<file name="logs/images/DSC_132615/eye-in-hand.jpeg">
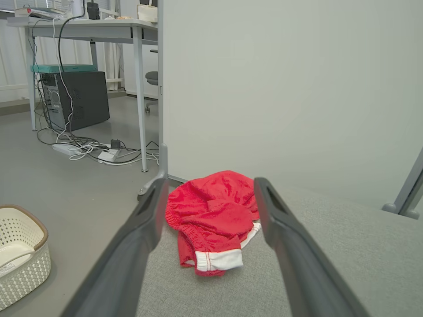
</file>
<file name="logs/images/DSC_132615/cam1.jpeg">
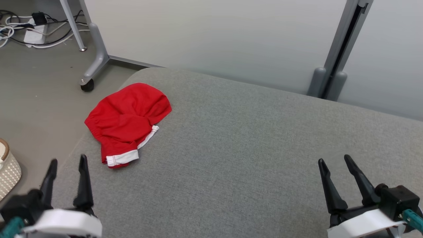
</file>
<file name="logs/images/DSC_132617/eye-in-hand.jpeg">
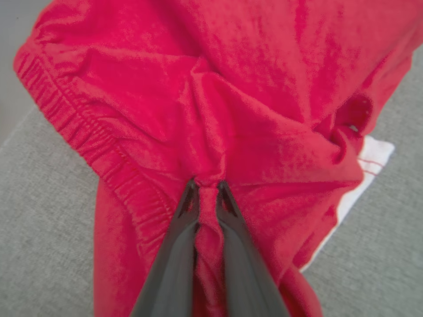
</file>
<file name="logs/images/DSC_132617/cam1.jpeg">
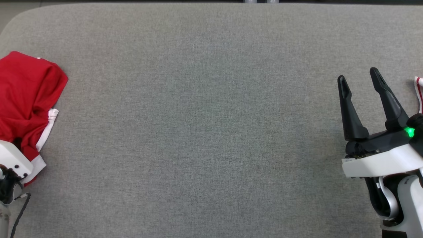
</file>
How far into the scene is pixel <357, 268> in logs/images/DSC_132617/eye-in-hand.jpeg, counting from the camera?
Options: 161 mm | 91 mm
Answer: 91 mm
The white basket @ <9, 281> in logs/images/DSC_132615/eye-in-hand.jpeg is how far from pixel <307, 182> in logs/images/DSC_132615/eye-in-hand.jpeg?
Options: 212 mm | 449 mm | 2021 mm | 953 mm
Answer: 953 mm
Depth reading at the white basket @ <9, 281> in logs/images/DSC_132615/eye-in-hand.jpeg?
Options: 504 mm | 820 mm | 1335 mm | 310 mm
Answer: 504 mm
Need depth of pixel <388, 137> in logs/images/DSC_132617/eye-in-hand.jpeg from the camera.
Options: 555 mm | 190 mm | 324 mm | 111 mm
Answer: 111 mm
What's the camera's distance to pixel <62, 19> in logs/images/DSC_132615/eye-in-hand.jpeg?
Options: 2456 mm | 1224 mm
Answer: 1224 mm
